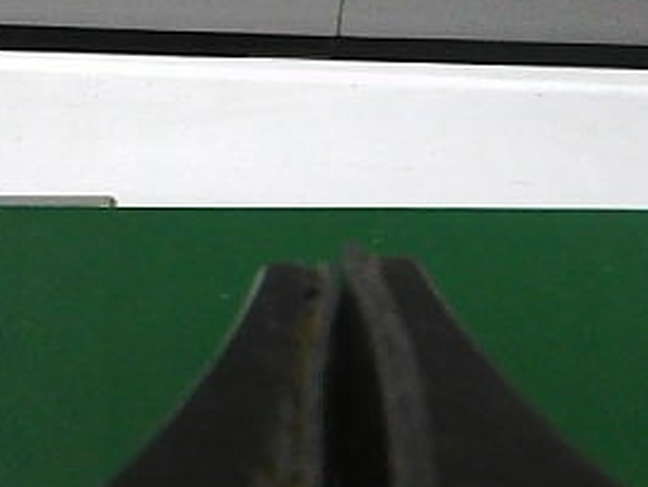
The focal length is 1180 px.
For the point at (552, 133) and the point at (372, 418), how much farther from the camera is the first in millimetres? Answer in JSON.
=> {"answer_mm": 479}
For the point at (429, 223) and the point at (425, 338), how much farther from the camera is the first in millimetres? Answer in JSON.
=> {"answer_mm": 326}
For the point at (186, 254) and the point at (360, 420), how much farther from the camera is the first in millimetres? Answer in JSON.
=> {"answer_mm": 301}
